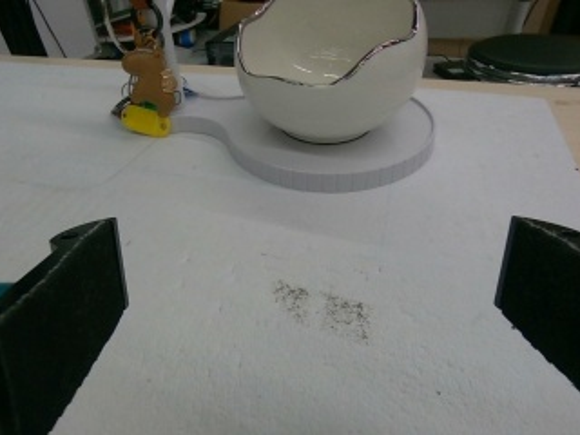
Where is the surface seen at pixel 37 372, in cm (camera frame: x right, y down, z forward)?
(-4.0, 2.5, 6.0)

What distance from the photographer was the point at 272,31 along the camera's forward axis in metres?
0.310

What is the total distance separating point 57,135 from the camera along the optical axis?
1.159 feet

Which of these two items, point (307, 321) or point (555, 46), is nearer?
point (307, 321)

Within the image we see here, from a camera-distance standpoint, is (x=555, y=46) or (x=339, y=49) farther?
(x=555, y=46)

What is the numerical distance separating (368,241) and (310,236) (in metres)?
0.034

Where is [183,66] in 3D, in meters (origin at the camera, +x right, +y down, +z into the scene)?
(-0.144, -0.205, 0.526)

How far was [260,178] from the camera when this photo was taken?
0.288m

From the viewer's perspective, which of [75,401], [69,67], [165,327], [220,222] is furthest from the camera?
[69,67]

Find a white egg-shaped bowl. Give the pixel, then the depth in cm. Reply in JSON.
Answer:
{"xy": [327, 69], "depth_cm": 32.9}

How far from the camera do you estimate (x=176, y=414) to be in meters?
0.159

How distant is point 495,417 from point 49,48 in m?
1.741

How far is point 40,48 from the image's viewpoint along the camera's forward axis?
114.3 cm

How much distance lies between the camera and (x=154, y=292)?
0.208 m

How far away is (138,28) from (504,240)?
0.990 feet

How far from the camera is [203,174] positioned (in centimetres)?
29.4

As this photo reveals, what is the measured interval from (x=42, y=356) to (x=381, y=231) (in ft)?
0.671

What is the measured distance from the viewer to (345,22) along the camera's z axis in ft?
1.019
